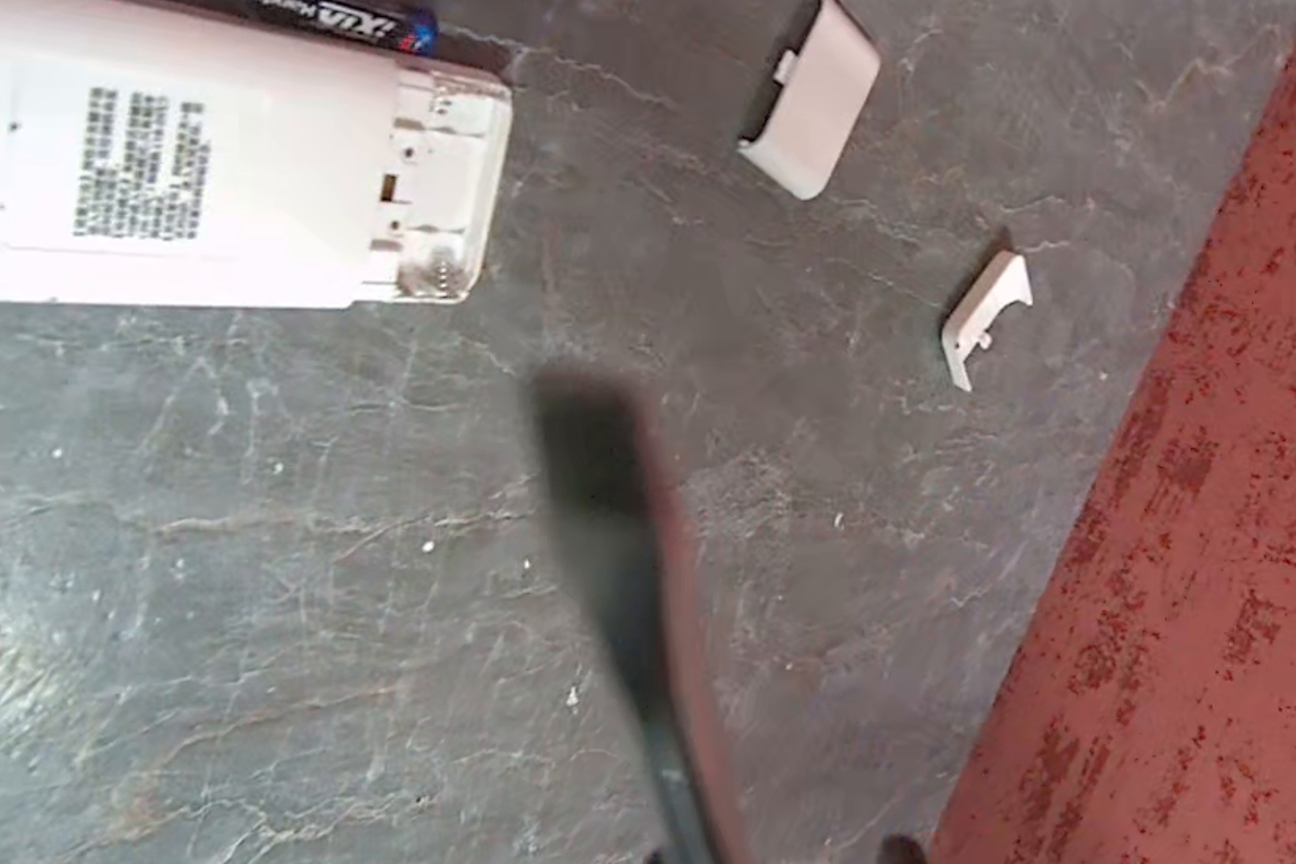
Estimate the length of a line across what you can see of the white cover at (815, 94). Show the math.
True size ≈ 5.5 cm
Endpoints: (777, 179), (849, 20)
Apparent size = √((849 - 777)² + (179 - 20)²) = 175 px
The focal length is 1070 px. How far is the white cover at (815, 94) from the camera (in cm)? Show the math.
Distance = focal length · true size / apparent size = 1070 · 5.5 / 175 = 33.6 cm
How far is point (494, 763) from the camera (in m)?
0.343
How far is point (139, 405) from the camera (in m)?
0.226
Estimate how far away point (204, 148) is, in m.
0.203
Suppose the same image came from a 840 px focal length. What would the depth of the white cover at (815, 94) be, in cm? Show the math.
Distance = focal length · true size / apparent size = 840 · 5.5 / 175 = 26.4 cm
